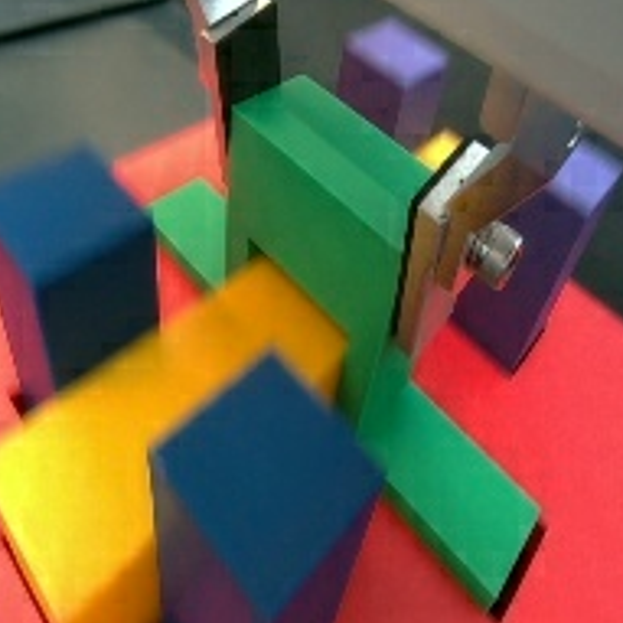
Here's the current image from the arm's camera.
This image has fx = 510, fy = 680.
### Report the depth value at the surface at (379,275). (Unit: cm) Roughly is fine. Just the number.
12

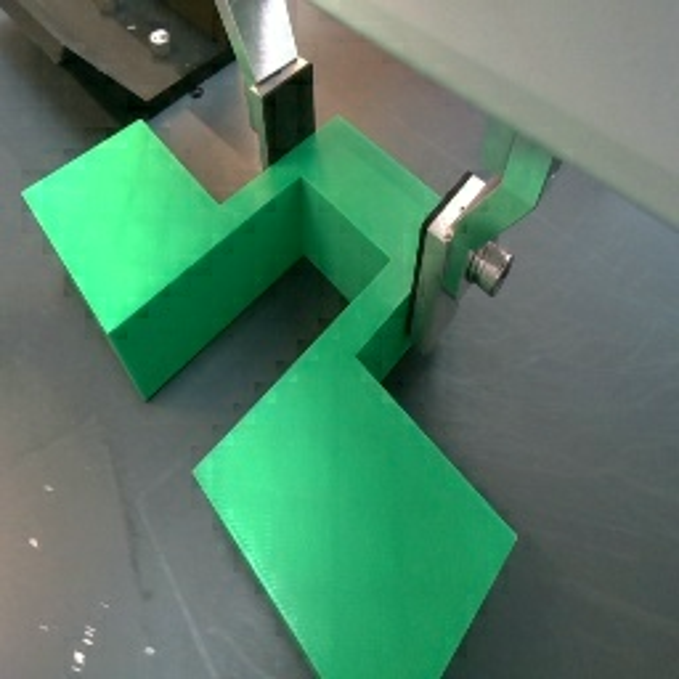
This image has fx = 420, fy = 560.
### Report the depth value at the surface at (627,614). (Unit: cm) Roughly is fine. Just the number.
11

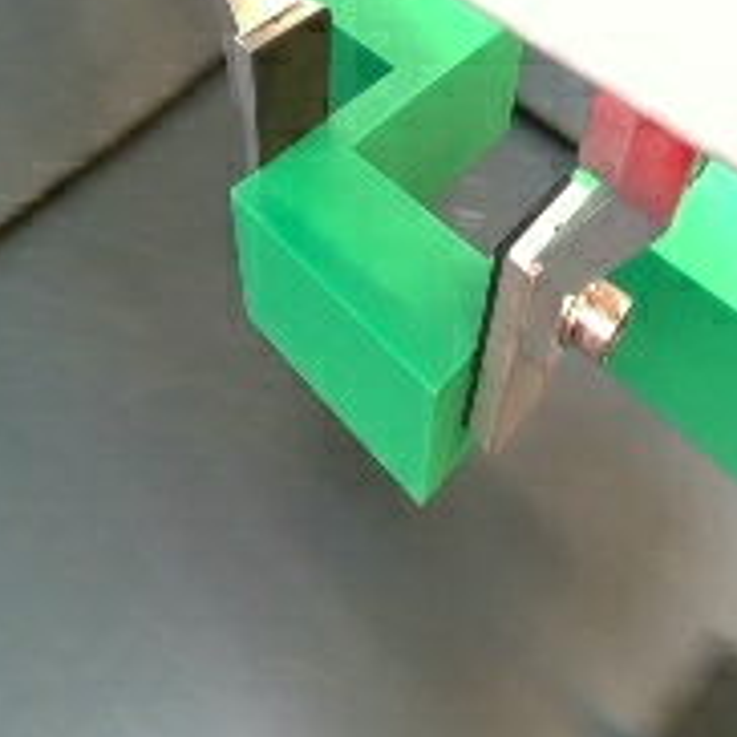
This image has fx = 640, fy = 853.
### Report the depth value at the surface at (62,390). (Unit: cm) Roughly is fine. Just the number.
23

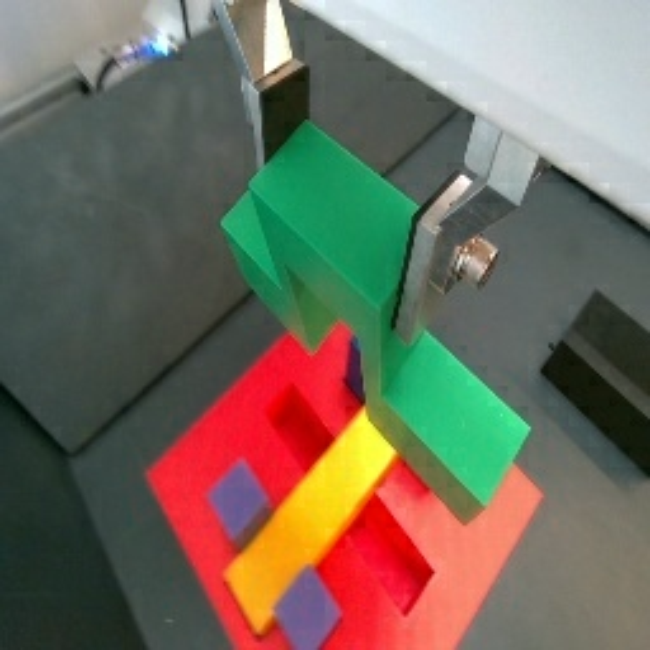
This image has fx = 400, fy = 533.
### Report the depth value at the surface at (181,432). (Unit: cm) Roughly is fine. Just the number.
40

